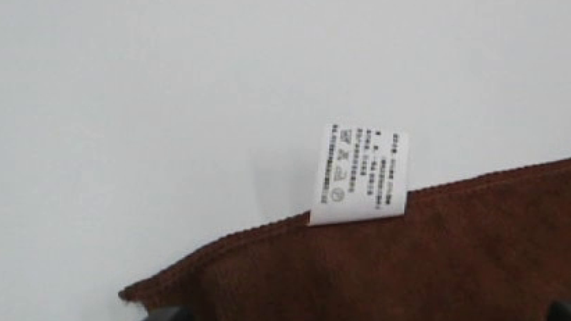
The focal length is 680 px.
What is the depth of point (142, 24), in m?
0.255
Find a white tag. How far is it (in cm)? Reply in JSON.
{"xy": [363, 166], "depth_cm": 19.8}
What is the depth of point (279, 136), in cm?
22.5
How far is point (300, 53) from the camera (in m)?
0.248
